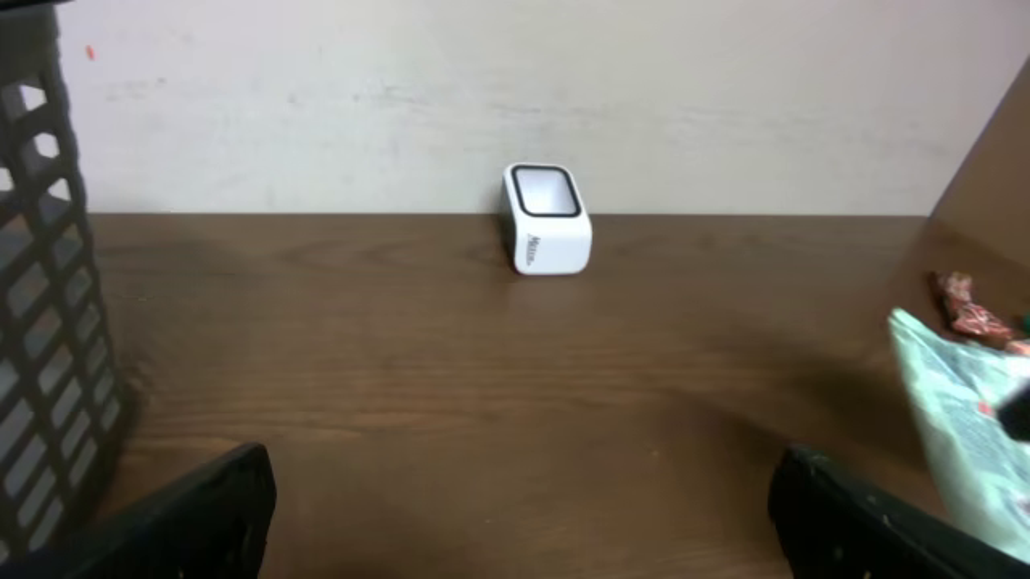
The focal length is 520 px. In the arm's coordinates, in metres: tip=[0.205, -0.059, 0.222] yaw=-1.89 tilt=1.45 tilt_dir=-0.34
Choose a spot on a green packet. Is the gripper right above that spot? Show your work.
Green packet: pixel (963, 377)
Spot straight below the gripper: below the image
Offset right in the image ~ 0.220 m
Offset up in the image ~ 0.120 m
Image right, in the arm's axes = (cos(yaw), sin(yaw)) = (cos(-1.89), sin(-1.89)) = (-0.314, -0.949)
Image up, in the arm's axes = (-sin(yaw), cos(yaw)) = (0.949, -0.314)
Move = offset right * image right + offset up * image up = 0.220 * (-0.314, -0.949) + 0.120 * (0.949, -0.314) = (0.045, -0.246) m
Goal = tip + move = (0.205, -0.059) + (0.045, -0.246) = (0.250, -0.305) m
Distance to move = sqrt(0.045**2 + (-0.246)**2) = 0.250 m
Lined up (within 0.02 m)? 0.250 >= 0.02, so no
